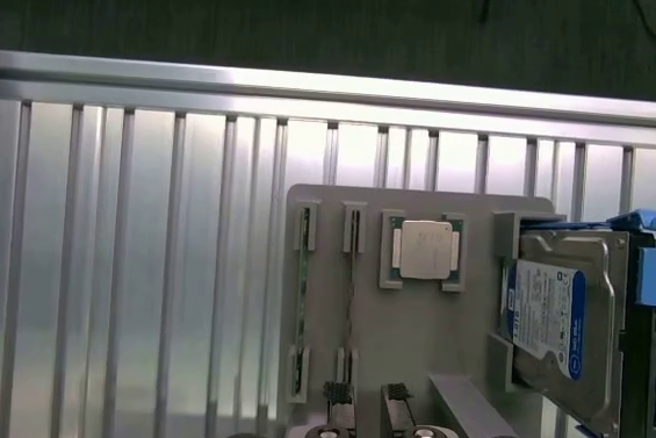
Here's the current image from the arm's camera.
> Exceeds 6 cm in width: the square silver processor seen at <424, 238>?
no
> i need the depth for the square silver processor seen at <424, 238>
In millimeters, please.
339 mm
